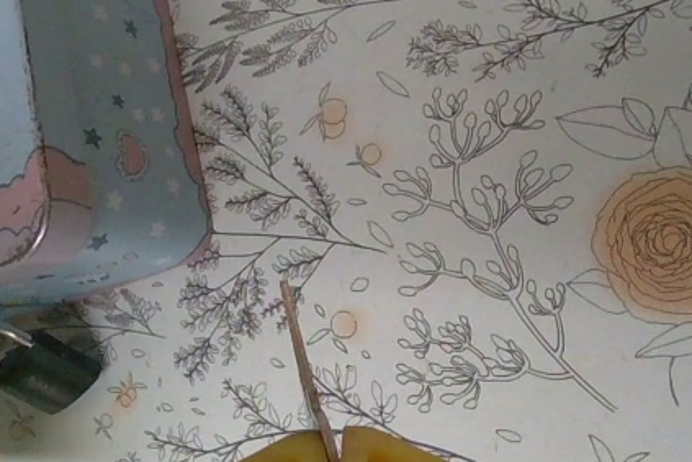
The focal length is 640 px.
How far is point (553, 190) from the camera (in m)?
0.179
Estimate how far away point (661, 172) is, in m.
0.167
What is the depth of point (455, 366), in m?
0.187
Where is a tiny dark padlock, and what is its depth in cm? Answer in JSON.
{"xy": [36, 369], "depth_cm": 23.1}
